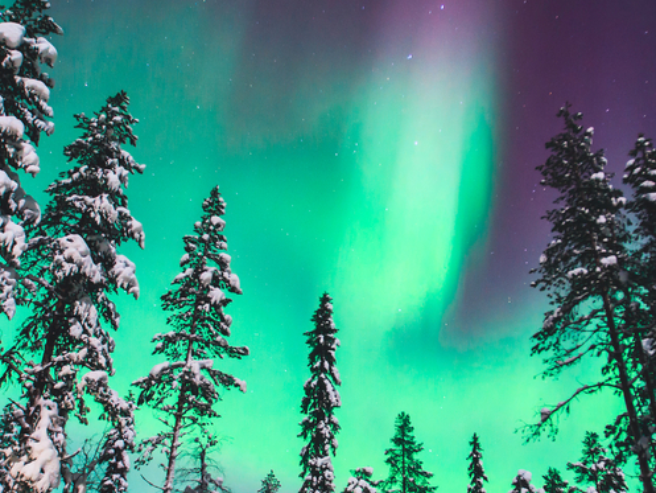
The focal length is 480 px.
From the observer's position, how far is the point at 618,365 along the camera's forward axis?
12787 millimetres

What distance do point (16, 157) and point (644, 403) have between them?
17.2m

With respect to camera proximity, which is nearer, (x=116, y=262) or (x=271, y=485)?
(x=116, y=262)

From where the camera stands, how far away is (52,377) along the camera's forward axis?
12.4 m

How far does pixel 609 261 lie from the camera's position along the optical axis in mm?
12730

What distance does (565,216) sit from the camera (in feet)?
47.7

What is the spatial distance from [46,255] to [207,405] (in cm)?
747

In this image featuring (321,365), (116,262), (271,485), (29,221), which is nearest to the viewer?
(29,221)

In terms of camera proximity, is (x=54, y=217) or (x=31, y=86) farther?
(x=54, y=217)

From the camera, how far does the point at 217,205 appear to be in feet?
66.1

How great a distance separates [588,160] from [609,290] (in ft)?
14.3

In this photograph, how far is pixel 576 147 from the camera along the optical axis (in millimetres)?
15032

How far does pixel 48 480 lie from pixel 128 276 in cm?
521

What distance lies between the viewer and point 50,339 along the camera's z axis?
13407 mm

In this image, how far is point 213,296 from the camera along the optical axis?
18411 mm

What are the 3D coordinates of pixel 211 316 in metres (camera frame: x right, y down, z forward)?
(-4.19, 2.61, 18.68)

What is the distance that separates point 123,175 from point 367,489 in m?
17.5

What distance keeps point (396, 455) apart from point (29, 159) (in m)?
24.5

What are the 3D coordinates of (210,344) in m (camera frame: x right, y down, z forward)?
(-4.21, 3.63, 18.58)

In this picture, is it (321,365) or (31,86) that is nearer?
(31,86)

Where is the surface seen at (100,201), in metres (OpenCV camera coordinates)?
(-6.03, -1.25, 13.71)

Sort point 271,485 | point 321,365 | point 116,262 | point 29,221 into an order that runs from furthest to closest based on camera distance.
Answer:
point 271,485
point 321,365
point 116,262
point 29,221

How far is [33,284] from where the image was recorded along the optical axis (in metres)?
11.8
